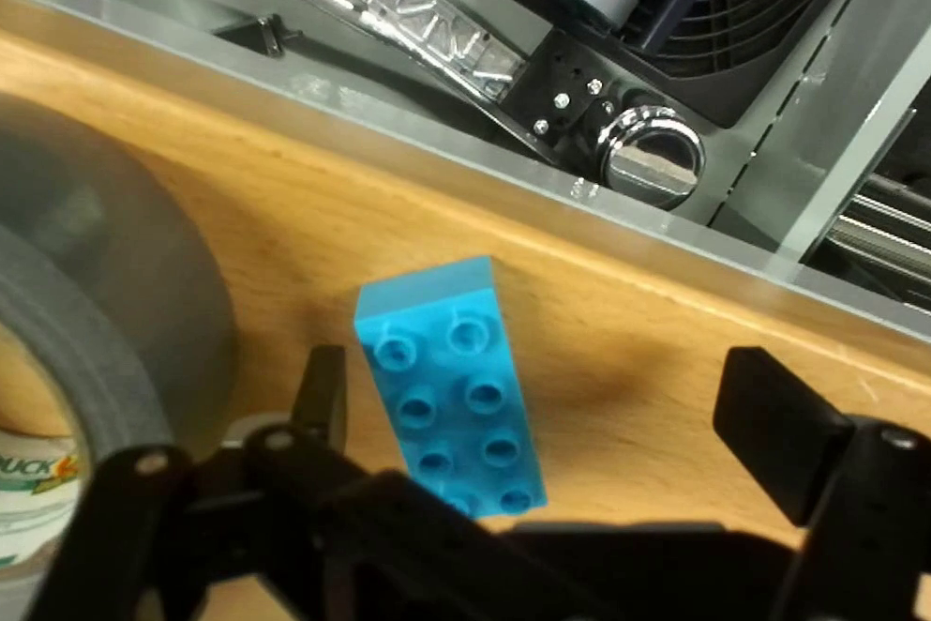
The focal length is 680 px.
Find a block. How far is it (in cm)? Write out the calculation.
Location: (456, 395)
Opposite edges: (385, 412), (517, 380)
Size in the image = √((517 - 385)² + (412 - 380)²) = 136 px
Physical size ≈ 3.1 cm
Depth = focal length × physical size / size in the image = 680 × 3.1 / 136 = 15.5 cm
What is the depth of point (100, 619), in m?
0.079
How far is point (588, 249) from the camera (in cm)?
16.6
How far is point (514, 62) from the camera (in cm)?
27.5
